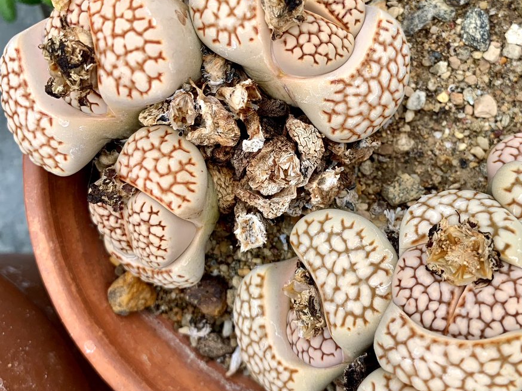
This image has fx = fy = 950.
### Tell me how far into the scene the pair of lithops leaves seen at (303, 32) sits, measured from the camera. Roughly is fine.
Approximately 0.17 m.

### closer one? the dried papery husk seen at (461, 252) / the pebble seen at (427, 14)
The dried papery husk sits closer.

